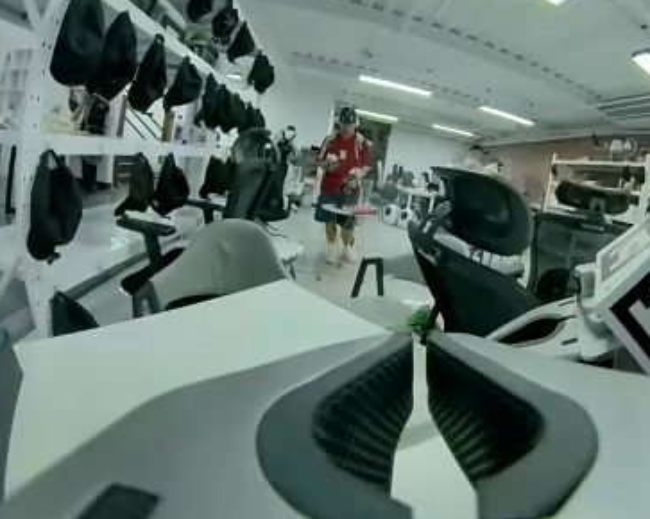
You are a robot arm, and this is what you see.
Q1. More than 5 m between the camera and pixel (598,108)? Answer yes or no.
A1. No.

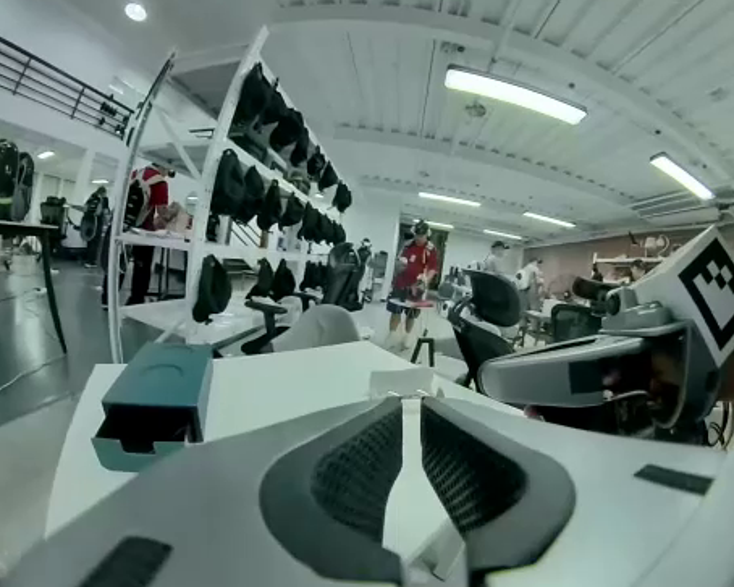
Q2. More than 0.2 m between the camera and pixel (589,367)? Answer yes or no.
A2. No.

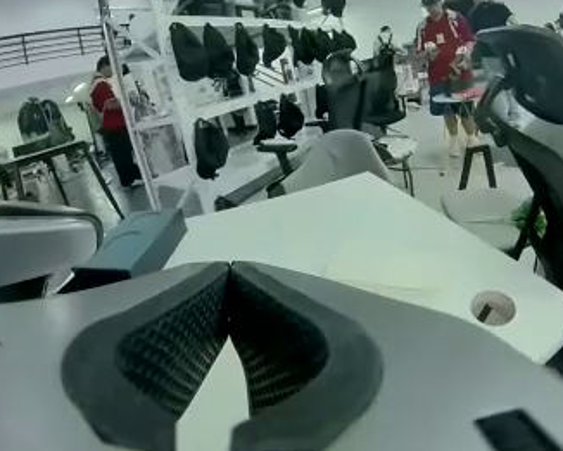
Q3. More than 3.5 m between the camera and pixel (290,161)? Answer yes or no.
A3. No.

